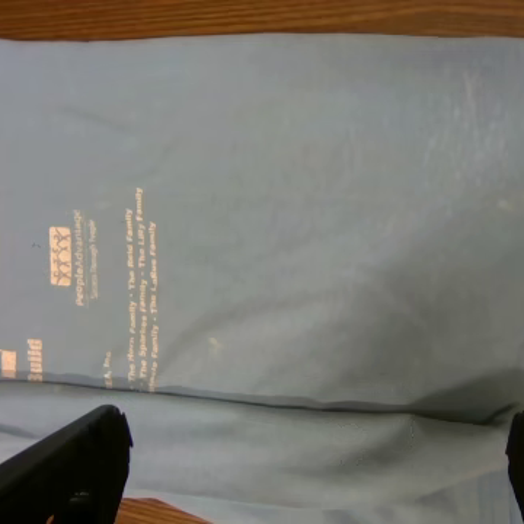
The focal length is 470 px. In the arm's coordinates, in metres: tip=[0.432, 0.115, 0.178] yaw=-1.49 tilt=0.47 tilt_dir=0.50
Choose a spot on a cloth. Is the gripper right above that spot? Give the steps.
Cloth: pixel (223, 233)
Going straight down, the gripper lands at: (383, 320)
Offset right in the picture ≈ -0.100 m
Offset up in the picture ≈ 0.052 m
Picture right, in the arm's axes = (cos(yaw), sin(yaw)) = (cos(-1.49), sin(-1.49)) = (0.081, -0.997)
Picture up, in the arm's axes = (-sin(yaw), cos(yaw)) = (0.997, 0.081)
Move = offset right × picture right + offset up × picture up = -0.100 × (0.081, -0.997) + 0.052 × (0.997, 0.081) = (0.044, 0.104) m
Goal = tip + move = (0.432, 0.115) + (0.044, 0.104) = (0.476, 0.219) m
Length of the move = √(0.044² + 0.104²) = 0.113 m
Lined up (within 0.02 m)? 0.113 ≥ 0.02, so no
